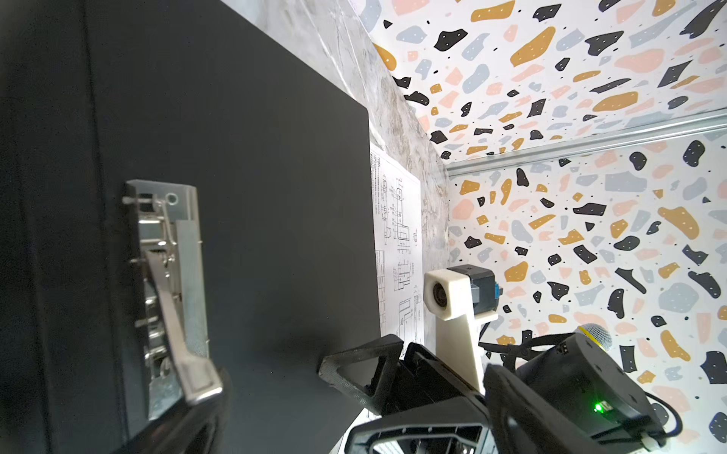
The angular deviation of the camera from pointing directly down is 61°.
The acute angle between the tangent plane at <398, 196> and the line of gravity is 90°.
